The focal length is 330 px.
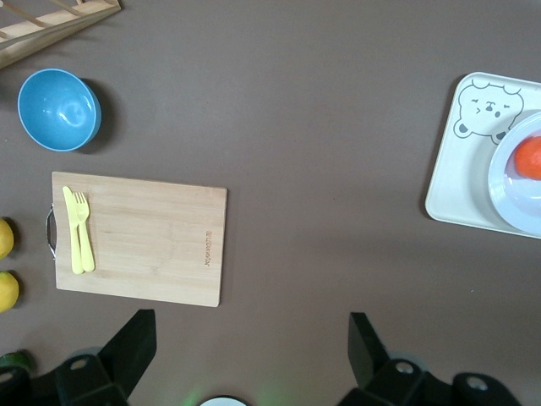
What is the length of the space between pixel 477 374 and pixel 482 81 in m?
0.619

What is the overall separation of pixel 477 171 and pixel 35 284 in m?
0.892

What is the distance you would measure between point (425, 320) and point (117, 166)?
675mm

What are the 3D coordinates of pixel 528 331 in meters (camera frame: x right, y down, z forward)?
(0.513, 0.250, 0.652)

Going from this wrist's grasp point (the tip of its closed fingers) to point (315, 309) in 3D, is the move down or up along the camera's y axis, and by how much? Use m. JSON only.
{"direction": "down", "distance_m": 0.145}

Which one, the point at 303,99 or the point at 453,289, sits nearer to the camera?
the point at 303,99

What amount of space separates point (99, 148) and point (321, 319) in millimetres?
543

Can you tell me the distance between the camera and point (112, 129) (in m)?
0.602

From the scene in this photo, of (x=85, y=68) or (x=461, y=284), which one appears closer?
(x=85, y=68)

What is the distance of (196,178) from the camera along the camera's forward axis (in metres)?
0.614

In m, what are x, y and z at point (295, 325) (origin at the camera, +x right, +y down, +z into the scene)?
(0.045, 0.241, 0.664)

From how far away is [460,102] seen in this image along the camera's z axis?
1.886ft

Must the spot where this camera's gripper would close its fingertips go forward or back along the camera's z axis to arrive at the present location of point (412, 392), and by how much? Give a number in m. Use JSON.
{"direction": "back", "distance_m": 0.070}

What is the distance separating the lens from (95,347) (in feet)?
2.252

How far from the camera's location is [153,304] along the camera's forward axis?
0.663m

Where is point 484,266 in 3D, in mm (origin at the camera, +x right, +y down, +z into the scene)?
(411, 115, 631)

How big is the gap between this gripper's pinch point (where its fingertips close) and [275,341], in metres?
0.552

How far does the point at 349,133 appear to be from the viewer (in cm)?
59.3

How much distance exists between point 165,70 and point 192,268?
0.368 metres

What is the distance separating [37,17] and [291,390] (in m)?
0.863

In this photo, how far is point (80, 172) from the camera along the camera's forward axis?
0.617 m

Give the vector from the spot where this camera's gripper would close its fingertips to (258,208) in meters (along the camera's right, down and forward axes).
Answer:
(-0.018, -0.059, 0.458)

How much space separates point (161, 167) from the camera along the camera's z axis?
0.612 m

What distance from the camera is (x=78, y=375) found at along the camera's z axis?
100 millimetres

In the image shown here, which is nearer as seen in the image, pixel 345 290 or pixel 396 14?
pixel 396 14
